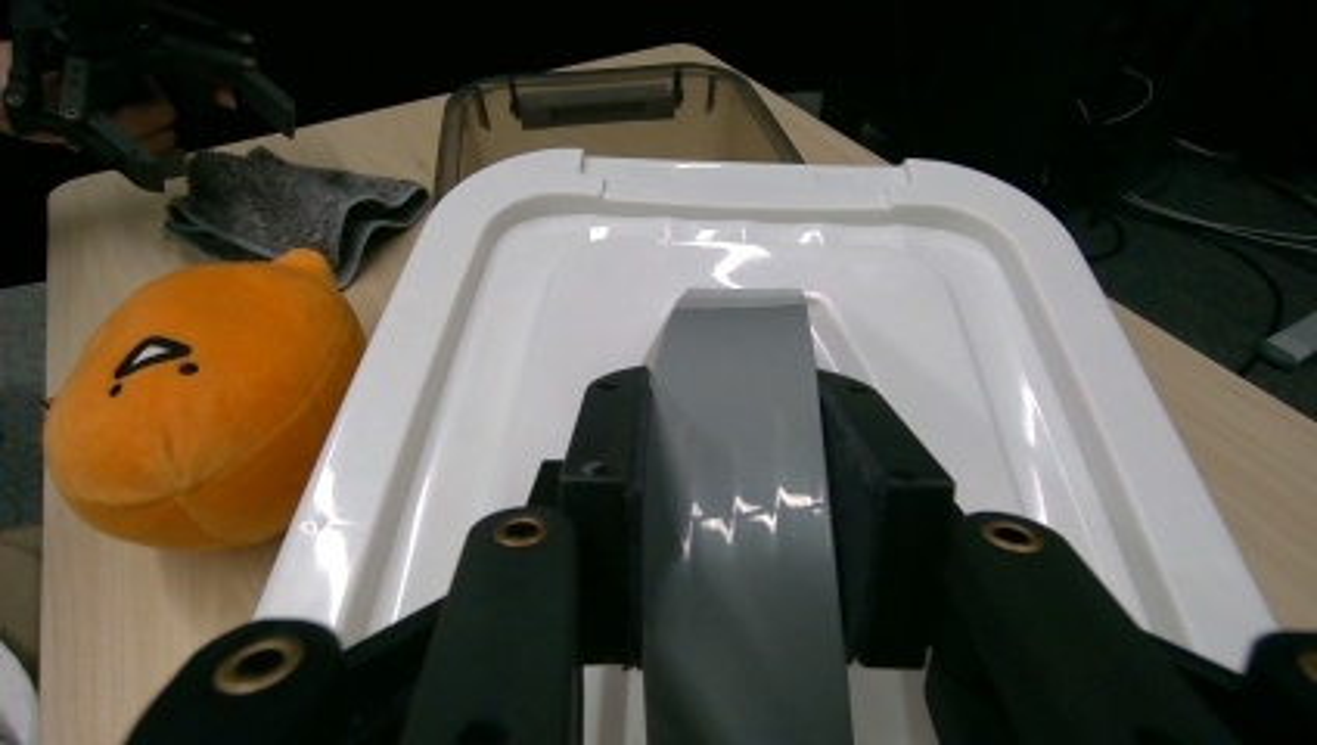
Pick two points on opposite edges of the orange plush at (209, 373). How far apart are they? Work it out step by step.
Real size ≈ 12.8 cm
Edges: (135, 541), (260, 261)
Apparent size = √((260 - 135)² + (541 - 261)²) = 307 px
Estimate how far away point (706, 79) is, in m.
0.39
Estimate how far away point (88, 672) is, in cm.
27.4
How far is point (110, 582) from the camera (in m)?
0.30
